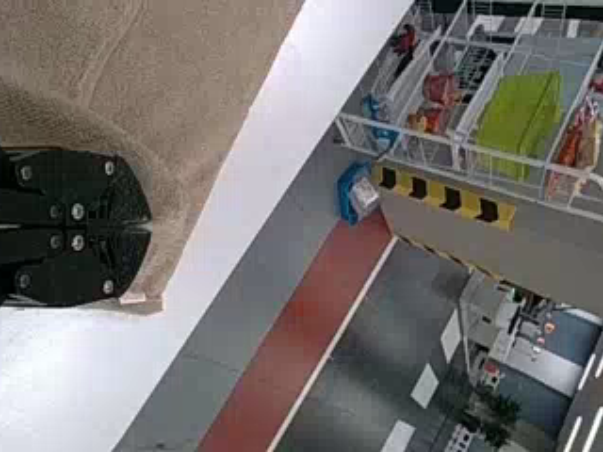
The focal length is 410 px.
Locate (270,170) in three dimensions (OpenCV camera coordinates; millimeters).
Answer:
(-35, -61, 451)

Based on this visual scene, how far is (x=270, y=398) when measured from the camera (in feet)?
8.140

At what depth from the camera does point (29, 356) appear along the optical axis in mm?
305

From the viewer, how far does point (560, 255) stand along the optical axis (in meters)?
2.061

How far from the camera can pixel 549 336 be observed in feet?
36.558

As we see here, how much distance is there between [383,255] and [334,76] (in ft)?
9.057

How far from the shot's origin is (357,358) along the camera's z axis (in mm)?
3515

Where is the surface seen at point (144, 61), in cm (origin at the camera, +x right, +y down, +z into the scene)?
(-11.1, -11.6, 28.3)

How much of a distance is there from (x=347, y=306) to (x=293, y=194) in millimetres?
1306

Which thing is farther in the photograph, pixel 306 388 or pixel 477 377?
pixel 477 377

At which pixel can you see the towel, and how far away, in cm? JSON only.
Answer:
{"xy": [193, 85], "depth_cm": 32.0}

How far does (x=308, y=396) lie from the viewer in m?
2.927

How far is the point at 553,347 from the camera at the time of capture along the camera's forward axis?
11.111m

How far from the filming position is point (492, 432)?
39.429 ft

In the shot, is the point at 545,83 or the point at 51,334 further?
the point at 545,83

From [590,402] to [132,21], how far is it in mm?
12367

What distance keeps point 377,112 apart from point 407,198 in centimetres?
81.8

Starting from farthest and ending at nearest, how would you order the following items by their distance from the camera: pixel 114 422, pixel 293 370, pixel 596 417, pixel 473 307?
pixel 596 417
pixel 473 307
pixel 293 370
pixel 114 422
